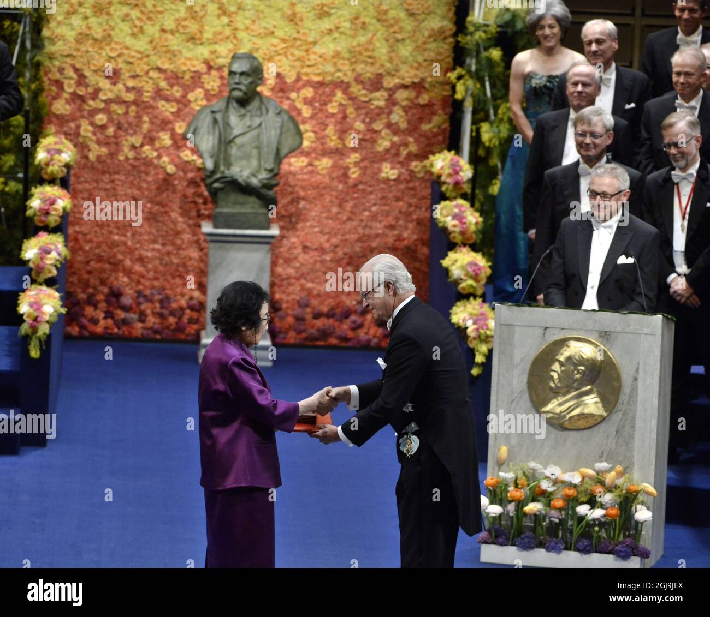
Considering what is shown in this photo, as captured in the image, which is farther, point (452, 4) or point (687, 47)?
point (452, 4)

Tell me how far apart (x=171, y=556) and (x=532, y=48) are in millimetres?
6292

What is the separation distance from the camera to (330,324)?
2155 centimetres

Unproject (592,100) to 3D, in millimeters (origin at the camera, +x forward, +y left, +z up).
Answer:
(13794, -1261, 1106)

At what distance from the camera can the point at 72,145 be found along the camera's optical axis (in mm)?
20347

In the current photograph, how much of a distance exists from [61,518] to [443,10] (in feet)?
30.1

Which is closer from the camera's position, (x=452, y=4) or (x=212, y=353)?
(x=212, y=353)

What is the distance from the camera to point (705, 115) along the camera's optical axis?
13.6m

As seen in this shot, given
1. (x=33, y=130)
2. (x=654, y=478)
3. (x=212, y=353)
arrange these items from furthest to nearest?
(x=33, y=130)
(x=654, y=478)
(x=212, y=353)

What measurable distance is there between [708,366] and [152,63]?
28.2 ft

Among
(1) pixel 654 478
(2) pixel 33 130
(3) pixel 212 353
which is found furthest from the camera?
(2) pixel 33 130

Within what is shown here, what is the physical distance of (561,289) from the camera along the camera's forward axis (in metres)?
12.3

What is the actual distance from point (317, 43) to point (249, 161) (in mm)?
1533

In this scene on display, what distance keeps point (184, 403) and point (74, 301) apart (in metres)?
4.33

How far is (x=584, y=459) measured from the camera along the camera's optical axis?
1188 cm

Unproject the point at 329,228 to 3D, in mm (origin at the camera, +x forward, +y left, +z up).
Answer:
(21487, 210, 665)

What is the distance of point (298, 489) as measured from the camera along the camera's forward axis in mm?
13920

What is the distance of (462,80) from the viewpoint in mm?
19429

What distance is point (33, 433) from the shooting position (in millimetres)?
14957

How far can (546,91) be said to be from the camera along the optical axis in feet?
51.1

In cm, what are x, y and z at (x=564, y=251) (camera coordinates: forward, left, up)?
(1229, -99, 27)

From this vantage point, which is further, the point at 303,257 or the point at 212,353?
the point at 303,257

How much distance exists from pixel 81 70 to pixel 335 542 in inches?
365
